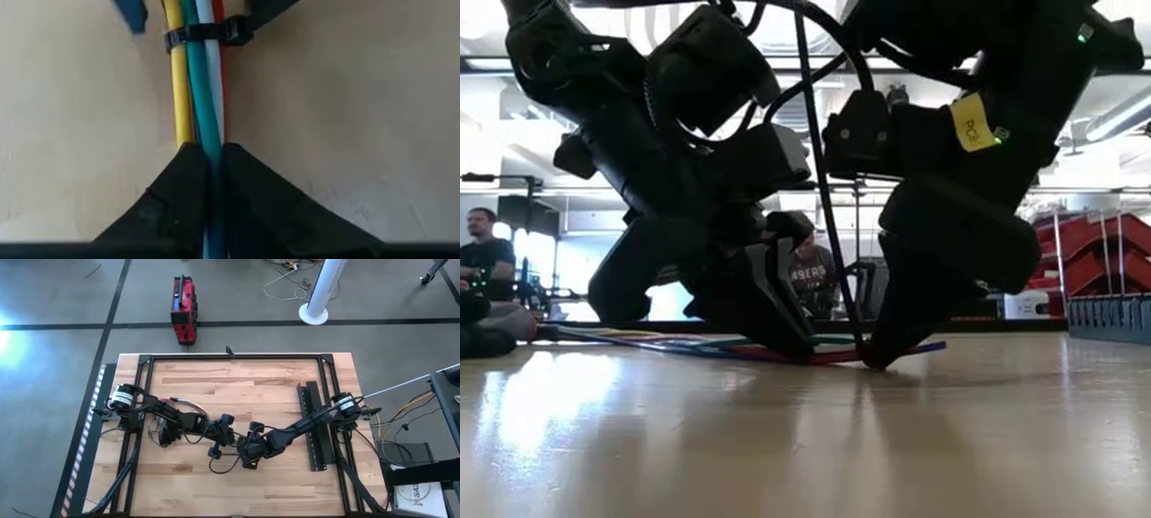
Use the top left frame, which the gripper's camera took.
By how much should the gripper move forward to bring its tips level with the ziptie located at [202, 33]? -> 0.6 in
